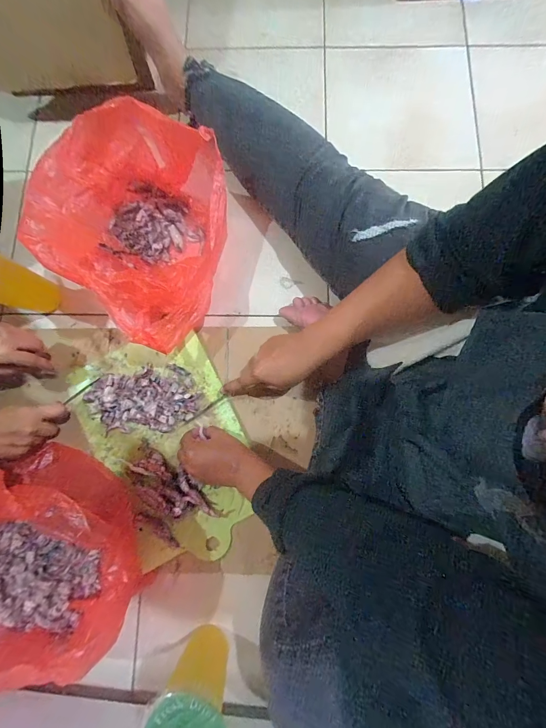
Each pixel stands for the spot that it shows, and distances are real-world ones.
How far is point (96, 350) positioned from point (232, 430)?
0.943 ft

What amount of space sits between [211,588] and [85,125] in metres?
0.727

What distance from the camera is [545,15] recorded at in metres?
0.756

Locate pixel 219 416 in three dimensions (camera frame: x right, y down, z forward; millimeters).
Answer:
(-92, 90, 544)

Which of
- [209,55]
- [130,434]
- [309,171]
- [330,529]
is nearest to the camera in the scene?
[330,529]

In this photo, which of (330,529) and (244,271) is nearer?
(330,529)

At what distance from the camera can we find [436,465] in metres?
0.348

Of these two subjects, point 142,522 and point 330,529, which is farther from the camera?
point 142,522

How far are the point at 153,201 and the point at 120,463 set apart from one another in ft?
1.559

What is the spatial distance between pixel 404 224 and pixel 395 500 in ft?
1.133

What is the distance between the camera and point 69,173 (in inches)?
19.89

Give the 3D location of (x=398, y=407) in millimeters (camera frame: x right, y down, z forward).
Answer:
(158, 55, 401)

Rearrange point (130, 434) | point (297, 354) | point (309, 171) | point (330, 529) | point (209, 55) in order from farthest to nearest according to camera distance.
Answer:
point (209, 55) > point (130, 434) > point (309, 171) > point (297, 354) > point (330, 529)

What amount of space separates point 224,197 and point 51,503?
1.616 ft

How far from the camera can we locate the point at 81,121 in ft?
1.518

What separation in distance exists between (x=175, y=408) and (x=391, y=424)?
341 mm

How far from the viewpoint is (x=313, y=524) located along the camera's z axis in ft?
1.261

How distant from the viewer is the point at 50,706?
16.65 inches

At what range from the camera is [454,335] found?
377 millimetres

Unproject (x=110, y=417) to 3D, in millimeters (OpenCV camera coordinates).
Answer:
(-273, 90, 534)

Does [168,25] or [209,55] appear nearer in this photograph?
[168,25]

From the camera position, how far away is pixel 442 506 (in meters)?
0.323

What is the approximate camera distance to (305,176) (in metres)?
0.486
